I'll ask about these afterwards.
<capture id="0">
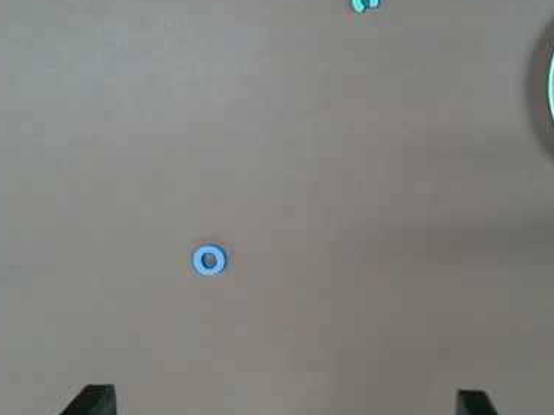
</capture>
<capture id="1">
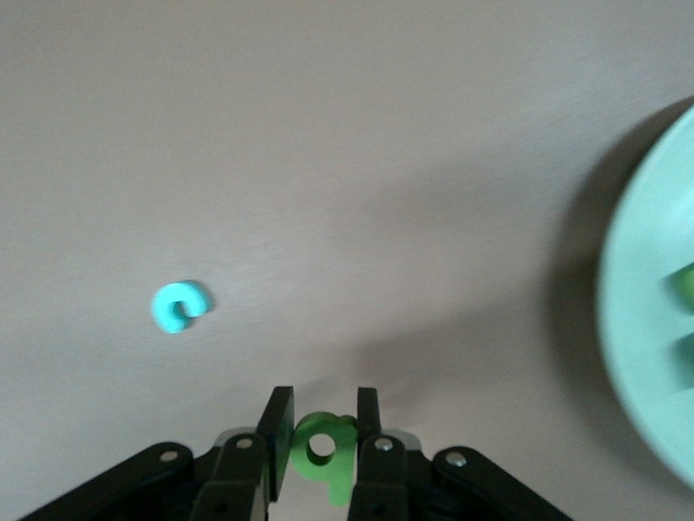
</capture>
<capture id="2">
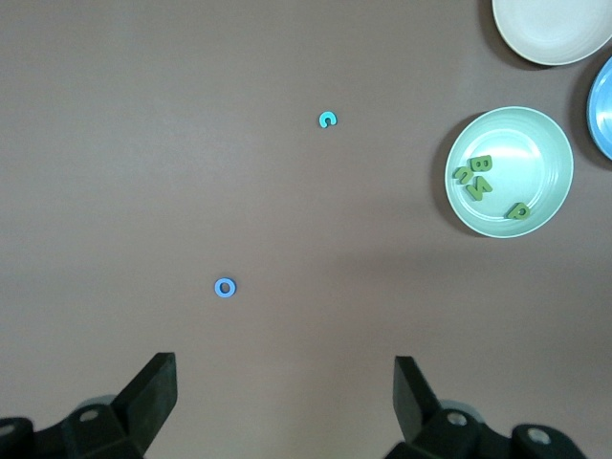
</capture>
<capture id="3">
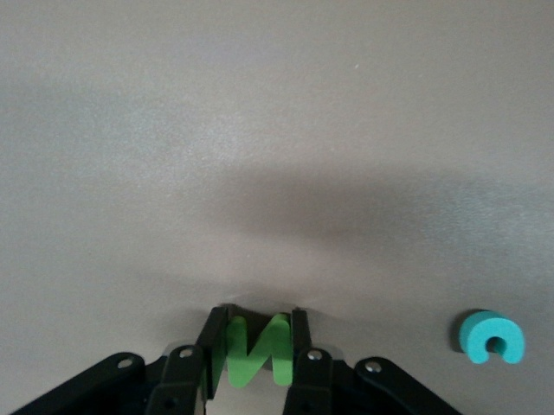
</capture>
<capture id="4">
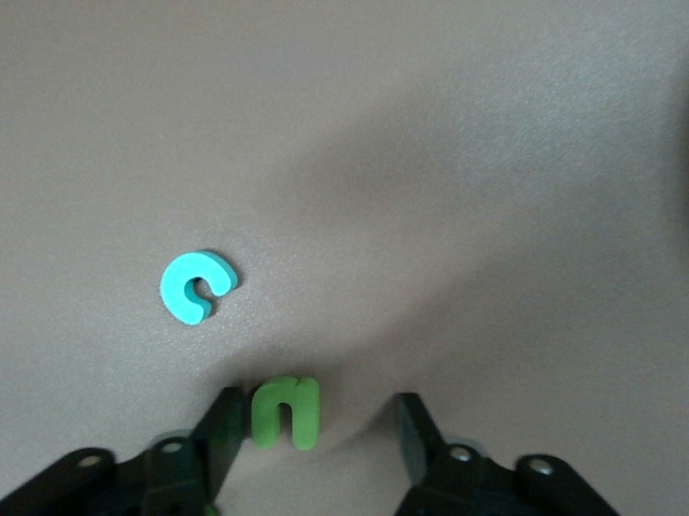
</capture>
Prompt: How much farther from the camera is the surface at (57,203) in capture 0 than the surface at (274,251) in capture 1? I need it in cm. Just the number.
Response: 42

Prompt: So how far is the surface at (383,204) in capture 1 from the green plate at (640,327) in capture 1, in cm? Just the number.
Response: 13

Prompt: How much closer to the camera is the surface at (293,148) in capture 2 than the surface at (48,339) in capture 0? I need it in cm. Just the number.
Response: 9

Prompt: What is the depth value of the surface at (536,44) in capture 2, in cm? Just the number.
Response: 55

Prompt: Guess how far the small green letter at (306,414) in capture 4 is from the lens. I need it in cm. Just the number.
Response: 14

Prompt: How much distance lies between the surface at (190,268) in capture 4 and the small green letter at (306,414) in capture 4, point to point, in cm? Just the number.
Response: 6

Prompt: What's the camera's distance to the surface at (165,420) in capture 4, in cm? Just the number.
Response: 15

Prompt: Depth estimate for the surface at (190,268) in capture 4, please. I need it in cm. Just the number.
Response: 14

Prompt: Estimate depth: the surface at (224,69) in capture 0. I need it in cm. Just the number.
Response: 59

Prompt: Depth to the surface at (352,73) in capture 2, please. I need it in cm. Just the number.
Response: 56

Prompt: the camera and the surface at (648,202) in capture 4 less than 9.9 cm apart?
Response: nope

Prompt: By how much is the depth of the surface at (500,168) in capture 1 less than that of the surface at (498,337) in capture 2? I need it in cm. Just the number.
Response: 44

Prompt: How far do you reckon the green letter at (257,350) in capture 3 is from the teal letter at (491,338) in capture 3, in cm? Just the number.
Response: 11

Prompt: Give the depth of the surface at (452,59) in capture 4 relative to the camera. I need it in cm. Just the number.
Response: 14

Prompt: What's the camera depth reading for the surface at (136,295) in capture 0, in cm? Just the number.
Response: 64

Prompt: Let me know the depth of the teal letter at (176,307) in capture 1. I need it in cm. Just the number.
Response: 21

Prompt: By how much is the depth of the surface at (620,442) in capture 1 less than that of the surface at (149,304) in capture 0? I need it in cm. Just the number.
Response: 45

